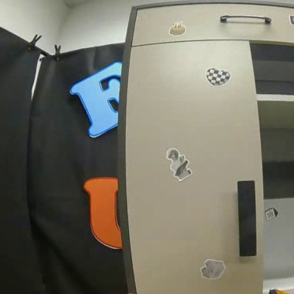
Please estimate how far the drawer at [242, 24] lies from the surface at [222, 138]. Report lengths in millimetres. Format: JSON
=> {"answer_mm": 308}
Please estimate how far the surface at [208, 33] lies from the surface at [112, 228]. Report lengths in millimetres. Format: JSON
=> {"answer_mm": 791}
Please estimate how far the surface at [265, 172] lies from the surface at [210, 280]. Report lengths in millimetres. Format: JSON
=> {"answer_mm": 420}
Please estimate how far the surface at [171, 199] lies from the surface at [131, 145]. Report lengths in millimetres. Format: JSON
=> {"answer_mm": 132}
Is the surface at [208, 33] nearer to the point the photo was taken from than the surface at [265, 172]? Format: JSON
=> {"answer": true}
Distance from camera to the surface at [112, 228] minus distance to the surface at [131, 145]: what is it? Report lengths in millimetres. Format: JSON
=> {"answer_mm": 442}
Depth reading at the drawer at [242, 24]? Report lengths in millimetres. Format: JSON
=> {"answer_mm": 472}
